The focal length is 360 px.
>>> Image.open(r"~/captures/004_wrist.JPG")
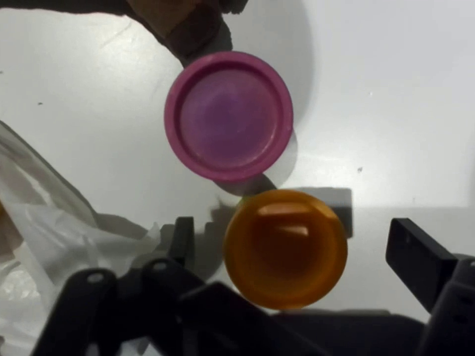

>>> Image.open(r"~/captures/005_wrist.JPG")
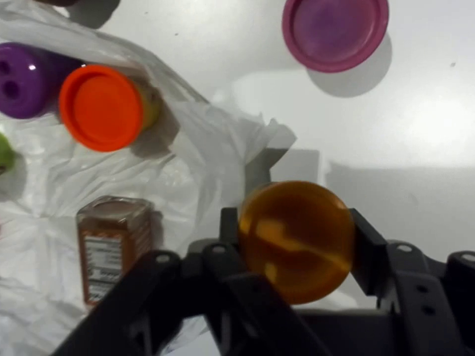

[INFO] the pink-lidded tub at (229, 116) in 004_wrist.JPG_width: 2.0 inches
